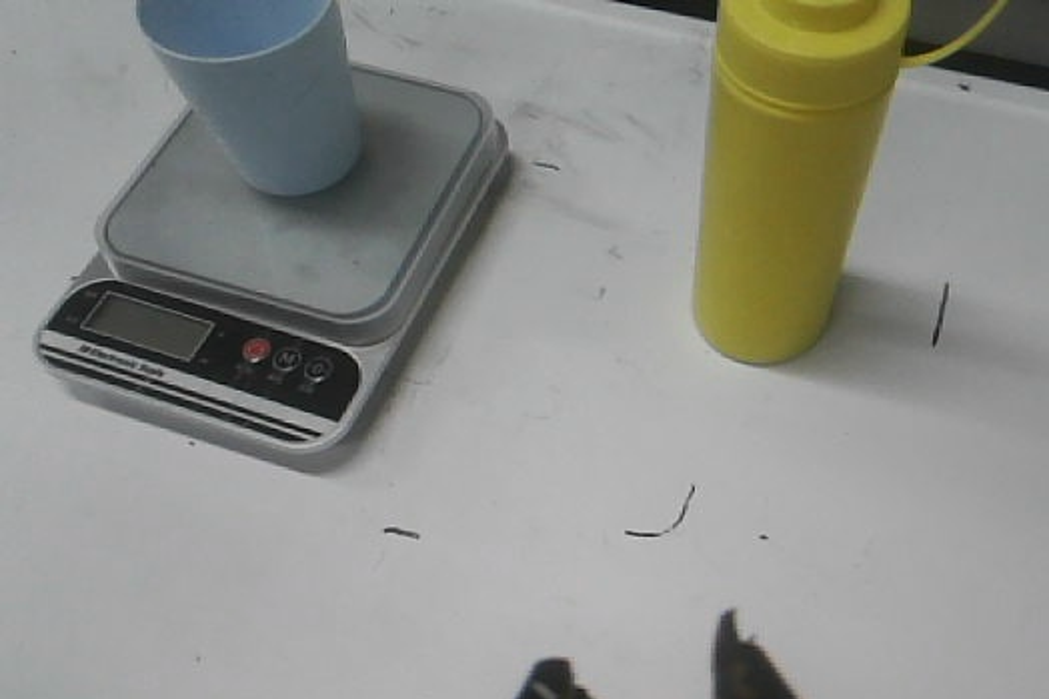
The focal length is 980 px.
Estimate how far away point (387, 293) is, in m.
0.42
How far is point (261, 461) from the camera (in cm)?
41.8
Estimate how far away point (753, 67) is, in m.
0.31
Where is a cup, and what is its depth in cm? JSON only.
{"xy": [261, 69], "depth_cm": 36.7}
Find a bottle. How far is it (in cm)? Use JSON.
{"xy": [807, 69], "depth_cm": 30.5}
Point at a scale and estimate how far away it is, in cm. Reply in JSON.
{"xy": [243, 319], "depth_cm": 42.7}
